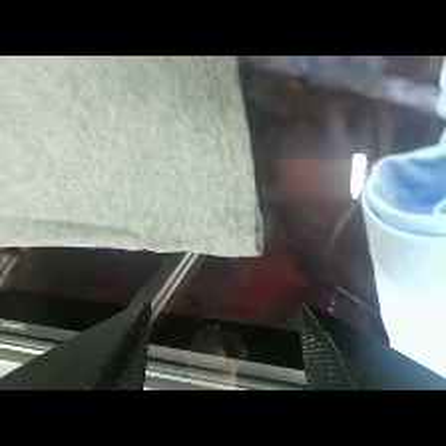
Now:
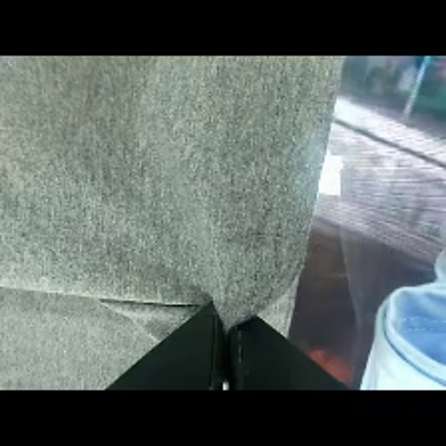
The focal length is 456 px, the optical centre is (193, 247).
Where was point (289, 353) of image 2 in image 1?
on the gripper
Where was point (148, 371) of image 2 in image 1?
on the gripper
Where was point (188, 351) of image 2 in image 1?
on the gripper
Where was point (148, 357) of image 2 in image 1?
on the gripper
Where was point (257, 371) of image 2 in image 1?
on the gripper
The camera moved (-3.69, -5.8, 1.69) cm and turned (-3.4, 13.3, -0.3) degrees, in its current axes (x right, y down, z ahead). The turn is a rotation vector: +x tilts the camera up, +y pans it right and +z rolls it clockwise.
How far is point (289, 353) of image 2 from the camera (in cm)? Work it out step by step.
Match in image 1: it moves with the camera, so can't triangulate
Depth ≈ 11.9 cm
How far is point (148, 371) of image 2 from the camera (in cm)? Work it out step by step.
Match in image 1: it moves with the camera, so can't triangulate
Depth ≈ 10.7 cm
